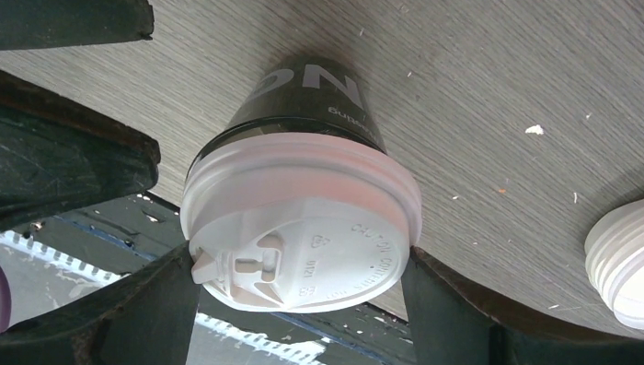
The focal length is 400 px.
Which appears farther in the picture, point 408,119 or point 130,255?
point 130,255

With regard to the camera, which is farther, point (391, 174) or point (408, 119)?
point (408, 119)

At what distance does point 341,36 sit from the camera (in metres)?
0.207

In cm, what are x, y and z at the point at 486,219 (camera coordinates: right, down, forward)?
(11.5, 2.6, 28.0)

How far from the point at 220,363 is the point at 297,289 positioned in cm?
35.7

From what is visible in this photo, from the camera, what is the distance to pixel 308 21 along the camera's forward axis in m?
0.202

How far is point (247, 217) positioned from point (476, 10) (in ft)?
0.514

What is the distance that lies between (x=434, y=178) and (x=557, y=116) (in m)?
0.076

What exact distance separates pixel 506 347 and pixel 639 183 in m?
0.255

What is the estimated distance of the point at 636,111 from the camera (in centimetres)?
22.4

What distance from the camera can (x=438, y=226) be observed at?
0.286 m

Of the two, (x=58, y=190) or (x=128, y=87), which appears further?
(x=128, y=87)

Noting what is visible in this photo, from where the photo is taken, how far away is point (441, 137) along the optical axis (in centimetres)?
24.1

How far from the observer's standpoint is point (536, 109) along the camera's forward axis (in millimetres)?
226

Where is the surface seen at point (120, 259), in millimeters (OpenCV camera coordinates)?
(-168, 64, 324)

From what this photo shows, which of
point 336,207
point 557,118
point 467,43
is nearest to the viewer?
point 336,207

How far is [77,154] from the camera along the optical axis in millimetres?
75

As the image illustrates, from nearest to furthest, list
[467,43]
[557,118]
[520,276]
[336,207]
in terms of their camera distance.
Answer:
[336,207], [467,43], [557,118], [520,276]

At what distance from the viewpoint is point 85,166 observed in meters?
0.077

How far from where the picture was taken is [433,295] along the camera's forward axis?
10.3 cm

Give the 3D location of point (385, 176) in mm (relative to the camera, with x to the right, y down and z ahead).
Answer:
(19, -2, 121)

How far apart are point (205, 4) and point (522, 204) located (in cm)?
22.9

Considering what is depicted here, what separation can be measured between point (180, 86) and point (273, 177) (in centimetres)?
14.3
